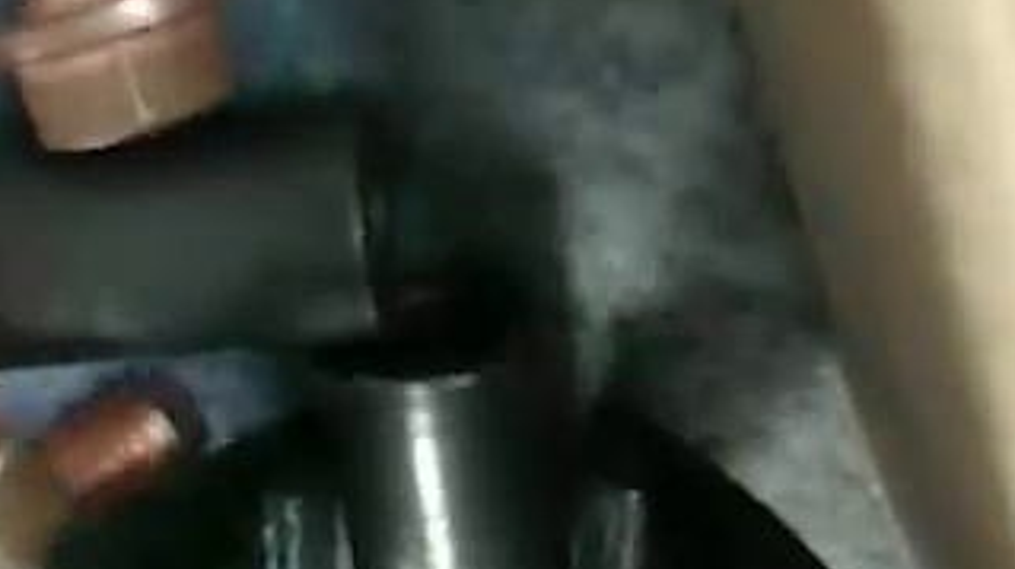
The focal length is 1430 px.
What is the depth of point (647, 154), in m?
0.111
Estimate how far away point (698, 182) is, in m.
0.112
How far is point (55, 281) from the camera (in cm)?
10.1
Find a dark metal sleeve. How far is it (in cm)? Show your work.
Position in the image: (450, 437)
Opposite edges: (353, 557), (567, 508)
Size in pixels = √((567 - 353)² + (557 - 508)²) = 220 px
Physical size ≈ 1.7 cm
Depth = focal length · physical size / size in pixels = 1430 · 1.7 / 220 = 11.1 cm
